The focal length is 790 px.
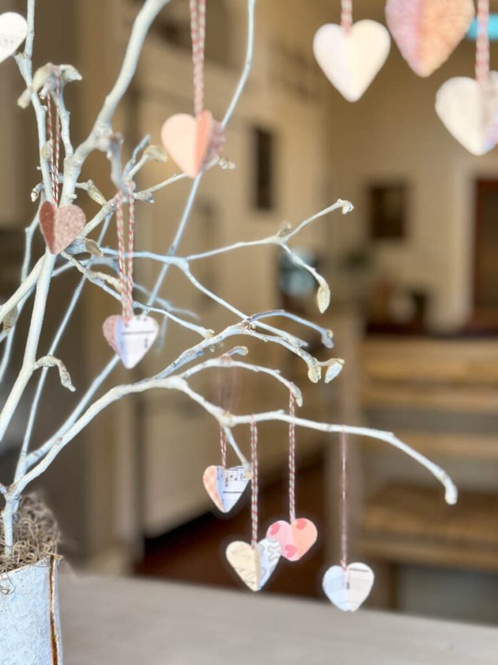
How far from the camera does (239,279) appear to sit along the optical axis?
13.3 feet

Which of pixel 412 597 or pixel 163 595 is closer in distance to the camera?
pixel 163 595

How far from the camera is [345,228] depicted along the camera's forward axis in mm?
6367

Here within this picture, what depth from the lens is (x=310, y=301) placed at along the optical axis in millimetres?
5195

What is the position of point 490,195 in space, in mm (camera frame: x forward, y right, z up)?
(6289, 1913, 1081)

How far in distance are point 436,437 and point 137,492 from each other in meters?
1.42

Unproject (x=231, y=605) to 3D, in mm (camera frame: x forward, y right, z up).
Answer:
(891, -19, -306)

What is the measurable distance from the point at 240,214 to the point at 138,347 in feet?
11.6

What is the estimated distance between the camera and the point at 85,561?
2.65 metres

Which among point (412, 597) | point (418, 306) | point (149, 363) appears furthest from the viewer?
point (418, 306)

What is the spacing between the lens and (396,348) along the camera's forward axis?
2.16 metres

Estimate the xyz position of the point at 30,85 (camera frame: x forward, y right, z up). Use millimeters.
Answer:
(478, -132, 149)

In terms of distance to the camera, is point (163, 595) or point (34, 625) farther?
point (163, 595)

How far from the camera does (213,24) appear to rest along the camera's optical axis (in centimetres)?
375

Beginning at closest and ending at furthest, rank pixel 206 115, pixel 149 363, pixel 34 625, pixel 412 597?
pixel 206 115 < pixel 34 625 < pixel 412 597 < pixel 149 363

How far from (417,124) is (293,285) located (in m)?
2.04

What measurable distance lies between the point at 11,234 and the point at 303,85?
305cm

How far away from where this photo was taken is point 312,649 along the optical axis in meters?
0.78

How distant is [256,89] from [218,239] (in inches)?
40.4

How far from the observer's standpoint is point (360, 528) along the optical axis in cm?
206

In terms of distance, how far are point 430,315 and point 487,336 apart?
409 centimetres

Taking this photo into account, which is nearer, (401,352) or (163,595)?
(163,595)

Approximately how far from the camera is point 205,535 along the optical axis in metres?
3.45
